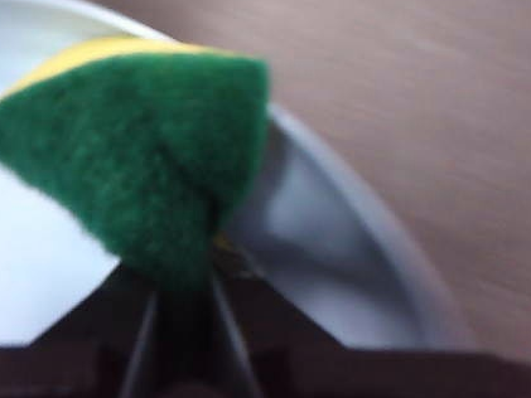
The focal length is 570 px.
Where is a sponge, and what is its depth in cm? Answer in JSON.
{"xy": [140, 132], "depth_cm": 10.3}
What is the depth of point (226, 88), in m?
0.106
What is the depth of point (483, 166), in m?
0.289
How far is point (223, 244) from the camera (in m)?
0.127
